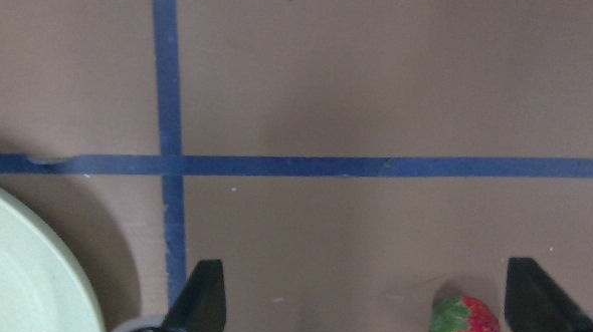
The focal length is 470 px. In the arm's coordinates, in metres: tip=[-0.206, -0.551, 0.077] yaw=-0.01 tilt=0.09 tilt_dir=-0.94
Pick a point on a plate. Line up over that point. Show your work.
Plate: at (50, 308)
Spot straight below the gripper: (348, 199)
Error right in the image ~ -0.143 m
Error up in the image ~ -0.047 m
Image right, in the arm's axes = (cos(yaw), sin(yaw)) = (cos(-0.01), sin(-0.01)) = (1.000, -0.010)
Image up, in the arm's axes = (-sin(yaw), cos(yaw)) = (0.010, 1.000)
Move = error right * image right + error up * image up = -0.143 * (1.000, -0.010) + (-0.047) * (0.010, 1.000) = (-0.143, -0.046) m
Goal = tip + move = (-0.206, -0.551) + (-0.143, -0.046) = (-0.349, -0.597) m
Length of the move = sqrt((-0.143)**2 + (-0.046)**2) = 0.150 m
Lined up before moving (within 0.02 m)? 0.150 >= 0.02, so no
